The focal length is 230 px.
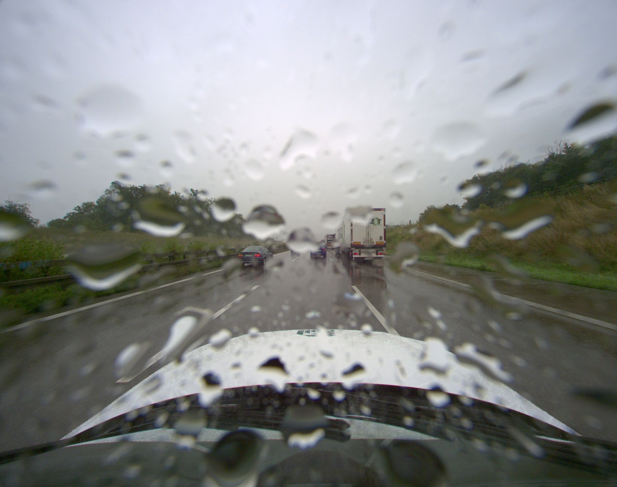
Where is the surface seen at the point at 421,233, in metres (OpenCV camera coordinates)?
(14.57, -1.17, 30.83)

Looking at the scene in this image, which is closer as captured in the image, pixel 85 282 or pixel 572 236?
pixel 85 282

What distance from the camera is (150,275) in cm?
963

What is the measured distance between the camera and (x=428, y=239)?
27.1m

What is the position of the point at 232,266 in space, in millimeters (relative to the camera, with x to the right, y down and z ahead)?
(-5400, 1630, 15561)

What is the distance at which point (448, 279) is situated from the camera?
9.19 m

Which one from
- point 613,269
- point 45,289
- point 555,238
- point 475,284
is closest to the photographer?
point 45,289

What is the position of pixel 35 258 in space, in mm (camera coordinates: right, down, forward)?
(-7272, 415, 6060)

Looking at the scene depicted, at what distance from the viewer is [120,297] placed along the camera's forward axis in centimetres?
692

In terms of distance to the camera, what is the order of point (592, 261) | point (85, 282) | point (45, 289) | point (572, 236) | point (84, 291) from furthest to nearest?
point (572, 236), point (592, 261), point (85, 282), point (84, 291), point (45, 289)

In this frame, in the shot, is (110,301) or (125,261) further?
(125,261)

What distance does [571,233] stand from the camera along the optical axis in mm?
11717

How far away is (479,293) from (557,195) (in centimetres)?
1743

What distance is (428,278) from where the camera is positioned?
963 cm

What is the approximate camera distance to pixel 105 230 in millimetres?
43943

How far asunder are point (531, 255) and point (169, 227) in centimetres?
8801

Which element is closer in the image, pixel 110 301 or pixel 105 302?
pixel 110 301

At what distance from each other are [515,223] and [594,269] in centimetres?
787

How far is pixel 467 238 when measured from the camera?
69.7 feet

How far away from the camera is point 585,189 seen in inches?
586

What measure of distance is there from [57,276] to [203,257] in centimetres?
746

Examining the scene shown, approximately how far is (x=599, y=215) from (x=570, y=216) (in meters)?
1.17

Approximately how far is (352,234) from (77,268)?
14.4 metres
